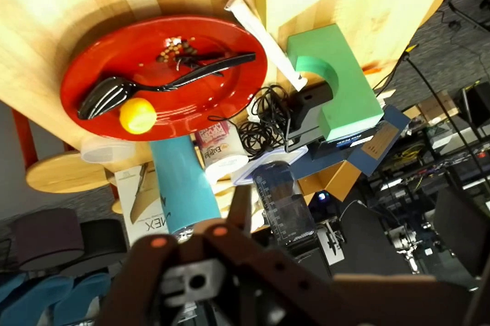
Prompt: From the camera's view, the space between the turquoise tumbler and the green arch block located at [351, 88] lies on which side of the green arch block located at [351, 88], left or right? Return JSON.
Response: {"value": "left"}

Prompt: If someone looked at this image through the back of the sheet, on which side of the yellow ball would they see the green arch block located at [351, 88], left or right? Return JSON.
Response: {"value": "left"}

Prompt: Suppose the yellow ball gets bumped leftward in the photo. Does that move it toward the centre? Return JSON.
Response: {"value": "no"}

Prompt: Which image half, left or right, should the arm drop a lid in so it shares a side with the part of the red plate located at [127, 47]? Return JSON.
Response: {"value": "left"}

